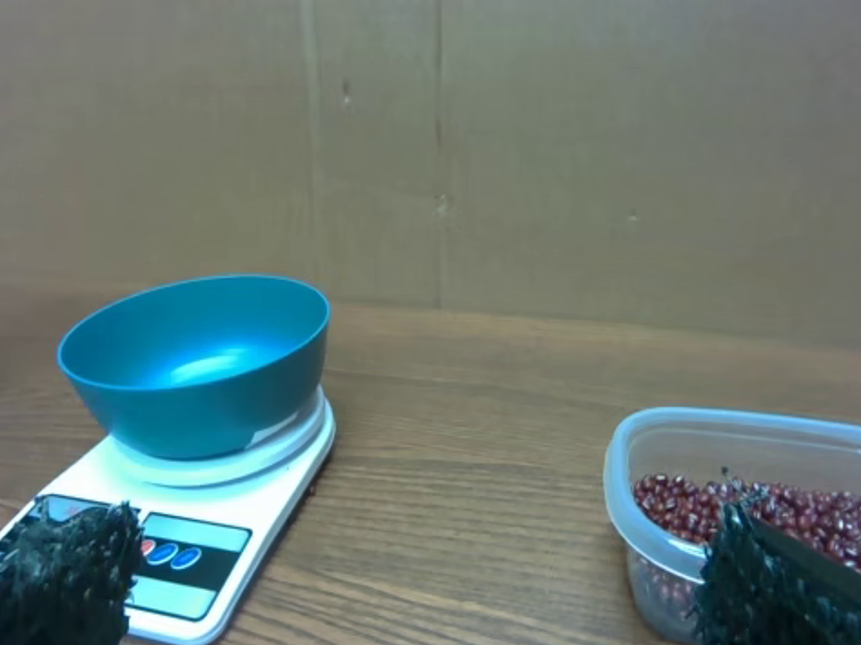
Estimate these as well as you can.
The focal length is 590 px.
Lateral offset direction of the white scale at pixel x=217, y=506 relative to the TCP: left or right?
Left

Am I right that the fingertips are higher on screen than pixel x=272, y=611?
Yes

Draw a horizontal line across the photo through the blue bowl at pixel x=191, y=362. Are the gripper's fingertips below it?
Yes

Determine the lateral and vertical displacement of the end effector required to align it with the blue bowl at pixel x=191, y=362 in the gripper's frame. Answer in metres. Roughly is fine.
Left 0.18 metres, then down 0.14 metres

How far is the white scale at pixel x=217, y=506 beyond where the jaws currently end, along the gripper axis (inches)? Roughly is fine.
About 8 inches

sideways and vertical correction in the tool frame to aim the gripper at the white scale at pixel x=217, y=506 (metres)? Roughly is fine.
Left 0.12 metres, then down 0.17 metres

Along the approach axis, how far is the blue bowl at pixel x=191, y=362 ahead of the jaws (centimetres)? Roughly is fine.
About 33 centimetres

